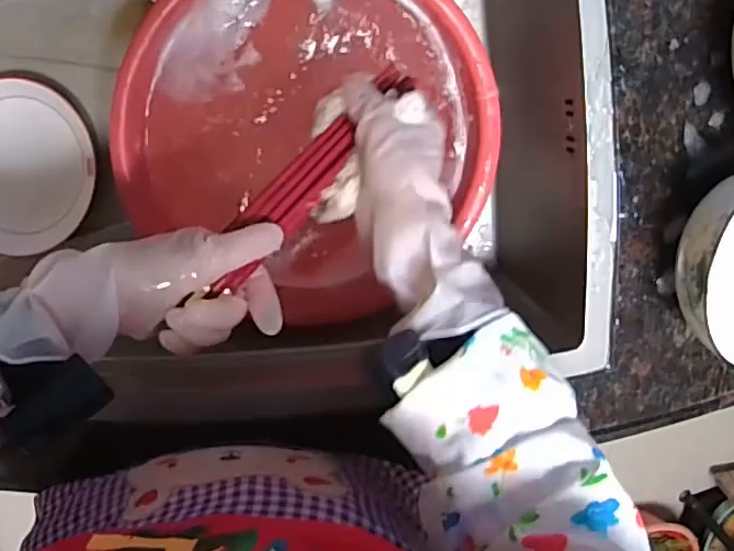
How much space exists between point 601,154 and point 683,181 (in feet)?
0.255

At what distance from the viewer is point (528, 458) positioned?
0.368 metres

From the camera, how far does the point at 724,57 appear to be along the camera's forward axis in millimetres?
477

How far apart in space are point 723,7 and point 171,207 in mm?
505

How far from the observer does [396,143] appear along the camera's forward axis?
439mm

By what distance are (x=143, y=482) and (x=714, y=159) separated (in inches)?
19.25

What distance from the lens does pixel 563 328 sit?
21.88 inches

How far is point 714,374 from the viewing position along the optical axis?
56.0cm

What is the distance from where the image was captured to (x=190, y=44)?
0.533 m

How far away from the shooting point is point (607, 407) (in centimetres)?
54.8

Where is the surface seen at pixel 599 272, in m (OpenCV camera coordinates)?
(0.185, 0.003, 0.515)

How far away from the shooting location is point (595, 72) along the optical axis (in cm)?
46.9

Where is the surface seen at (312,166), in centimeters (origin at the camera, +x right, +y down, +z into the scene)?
(-3.8, -7.6, 46.3)

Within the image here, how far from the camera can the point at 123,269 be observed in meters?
0.402

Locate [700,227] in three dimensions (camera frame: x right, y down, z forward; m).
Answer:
(0.242, -0.024, 0.445)
